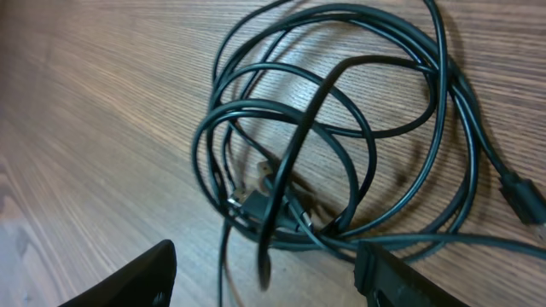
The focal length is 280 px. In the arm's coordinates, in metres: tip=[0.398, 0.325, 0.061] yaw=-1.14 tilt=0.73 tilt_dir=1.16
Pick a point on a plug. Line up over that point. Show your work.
Plug: at (524, 197)
Where the gripper would land: (324, 229)
Gap right in the picture ≈ 0.078 m
Gap up in the picture ≈ 0.019 m
Picture right, in the arm's axes = (cos(yaw), sin(yaw)) = (cos(-1.14), sin(-1.14)) = (0.418, -0.909)
Picture up, in the arm's axes = (-sin(yaw), cos(yaw)) = (0.909, 0.418)
Move = gap right × picture right + gap up × picture up = 0.078 × (0.418, -0.909) + 0.019 × (0.909, 0.418) = (0.050, -0.063) m
Goal = tip + move = (0.398, 0.325) + (0.050, -0.063) = (0.448, 0.262) m
Length of the move = √(0.050² + (-0.063)²) = 0.080 m
Already lined up (within 0.02 m)? 0.080 ≥ 0.02, so no
